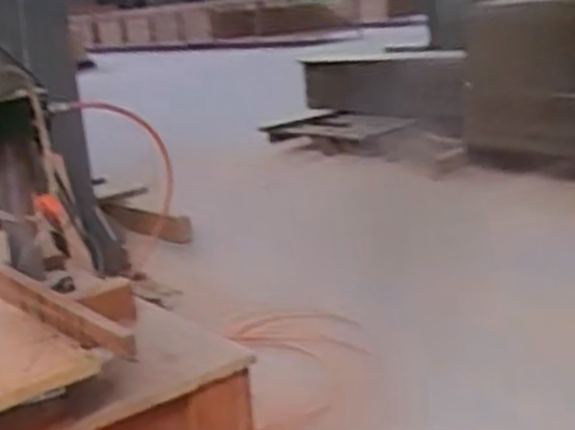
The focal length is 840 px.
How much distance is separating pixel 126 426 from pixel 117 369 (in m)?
0.080

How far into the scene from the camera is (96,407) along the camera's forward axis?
111.2 cm

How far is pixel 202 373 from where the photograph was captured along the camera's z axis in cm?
116.1

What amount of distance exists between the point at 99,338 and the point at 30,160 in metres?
0.450

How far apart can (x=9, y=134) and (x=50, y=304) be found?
35.1cm

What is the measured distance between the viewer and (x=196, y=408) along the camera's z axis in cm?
117.4

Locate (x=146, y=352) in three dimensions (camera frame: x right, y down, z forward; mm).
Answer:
(-205, 199, 1208)

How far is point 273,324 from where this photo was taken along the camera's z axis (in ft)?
7.358

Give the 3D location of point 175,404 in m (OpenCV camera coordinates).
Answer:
(-0.157, 0.267, 1.170)

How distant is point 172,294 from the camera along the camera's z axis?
7.812 ft

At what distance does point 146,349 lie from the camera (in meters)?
1.208

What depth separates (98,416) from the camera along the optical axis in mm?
1127

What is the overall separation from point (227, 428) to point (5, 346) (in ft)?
1.117

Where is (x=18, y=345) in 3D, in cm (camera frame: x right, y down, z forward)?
(-35.7, 17.3, 109.3)

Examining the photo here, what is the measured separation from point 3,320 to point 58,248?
0.744 feet

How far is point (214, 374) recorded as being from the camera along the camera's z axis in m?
1.172

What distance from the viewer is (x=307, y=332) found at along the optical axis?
7.298ft

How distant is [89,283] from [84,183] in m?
1.354
